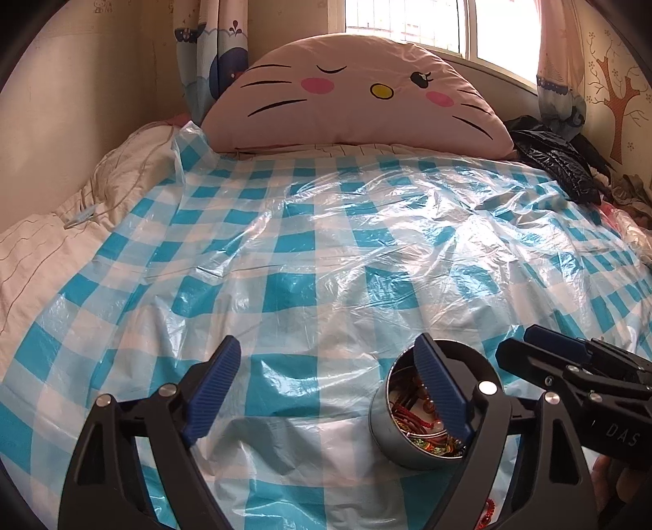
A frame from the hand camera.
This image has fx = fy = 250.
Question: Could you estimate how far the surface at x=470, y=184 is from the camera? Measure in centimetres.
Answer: 53.2

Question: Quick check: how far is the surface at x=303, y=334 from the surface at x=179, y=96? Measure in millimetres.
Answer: 1125

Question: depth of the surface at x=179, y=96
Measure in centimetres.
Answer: 72.3

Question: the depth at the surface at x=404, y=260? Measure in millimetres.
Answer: 310

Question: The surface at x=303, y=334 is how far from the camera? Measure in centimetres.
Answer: 21.7

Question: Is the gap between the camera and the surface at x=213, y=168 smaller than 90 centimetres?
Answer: yes

